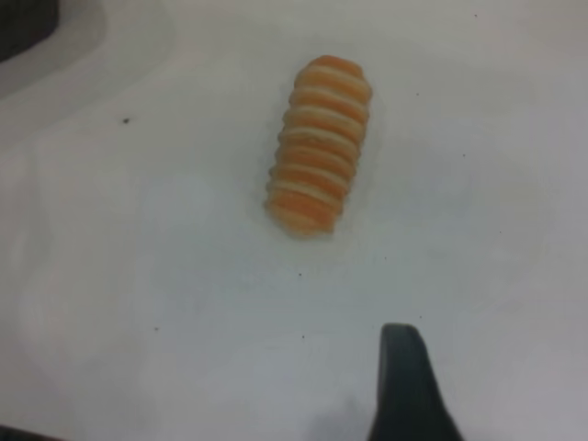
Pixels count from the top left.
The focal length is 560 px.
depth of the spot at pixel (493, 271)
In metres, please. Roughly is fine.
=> approximately 0.42 metres
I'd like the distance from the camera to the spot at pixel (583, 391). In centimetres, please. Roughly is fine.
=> approximately 39 centimetres
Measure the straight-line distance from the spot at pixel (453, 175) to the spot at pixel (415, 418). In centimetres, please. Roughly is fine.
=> approximately 38 centimetres
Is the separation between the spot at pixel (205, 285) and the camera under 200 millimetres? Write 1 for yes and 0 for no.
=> 0
